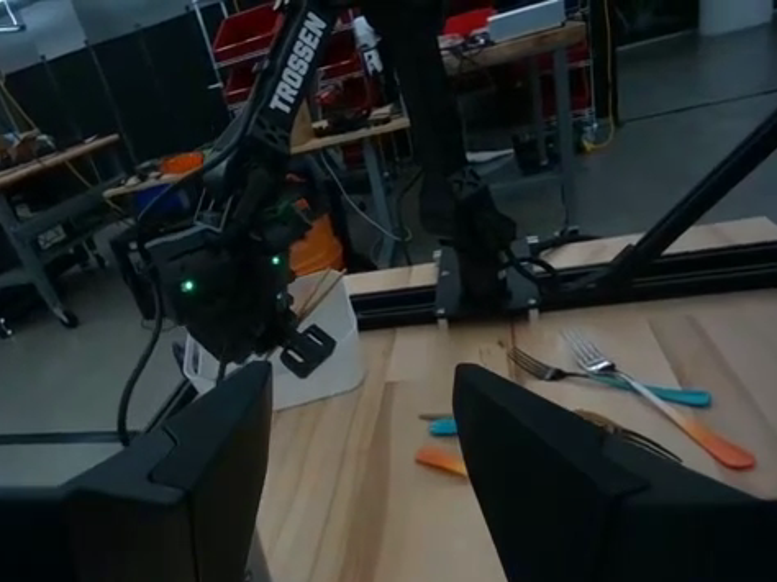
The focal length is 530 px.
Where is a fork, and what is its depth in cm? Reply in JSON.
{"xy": [731, 456], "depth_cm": 39.1}
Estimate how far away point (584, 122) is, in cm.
360.5
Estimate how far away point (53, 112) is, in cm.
443.3
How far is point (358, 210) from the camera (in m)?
3.082
